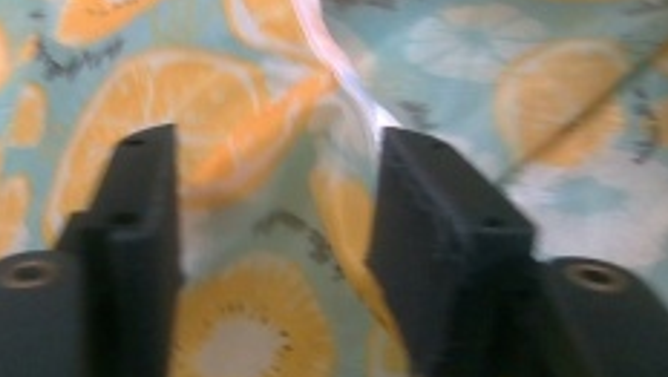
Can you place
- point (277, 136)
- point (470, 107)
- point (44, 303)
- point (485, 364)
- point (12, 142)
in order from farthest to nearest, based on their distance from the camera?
point (470, 107) → point (12, 142) → point (277, 136) → point (485, 364) → point (44, 303)

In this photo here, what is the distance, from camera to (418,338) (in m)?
0.09

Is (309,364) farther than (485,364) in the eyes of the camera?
Yes

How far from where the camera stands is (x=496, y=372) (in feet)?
0.29

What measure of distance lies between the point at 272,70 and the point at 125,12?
3.9 centimetres

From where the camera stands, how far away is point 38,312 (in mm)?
67

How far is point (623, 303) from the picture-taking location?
0.08 meters

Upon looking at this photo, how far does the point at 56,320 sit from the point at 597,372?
0.06m

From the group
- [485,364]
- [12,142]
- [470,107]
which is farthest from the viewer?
[470,107]

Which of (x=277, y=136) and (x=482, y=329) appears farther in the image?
(x=277, y=136)

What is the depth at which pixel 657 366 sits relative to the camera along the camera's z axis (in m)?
0.07

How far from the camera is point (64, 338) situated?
6.3 cm

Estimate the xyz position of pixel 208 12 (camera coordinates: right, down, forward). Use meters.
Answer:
(-0.027, -0.038, 0.135)

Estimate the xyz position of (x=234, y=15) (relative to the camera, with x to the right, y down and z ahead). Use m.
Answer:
(-0.022, -0.037, 0.134)

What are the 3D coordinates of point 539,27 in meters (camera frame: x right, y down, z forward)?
(0.063, -0.050, 0.214)

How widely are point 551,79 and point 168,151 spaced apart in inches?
5.38

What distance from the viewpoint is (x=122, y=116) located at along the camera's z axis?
0.429 feet

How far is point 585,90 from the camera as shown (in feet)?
0.65

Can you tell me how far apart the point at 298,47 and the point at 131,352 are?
0.07 meters

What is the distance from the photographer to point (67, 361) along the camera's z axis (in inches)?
2.37

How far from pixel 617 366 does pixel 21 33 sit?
0.19 m

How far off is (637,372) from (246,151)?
7.8 centimetres

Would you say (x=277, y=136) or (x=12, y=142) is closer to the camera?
(x=277, y=136)
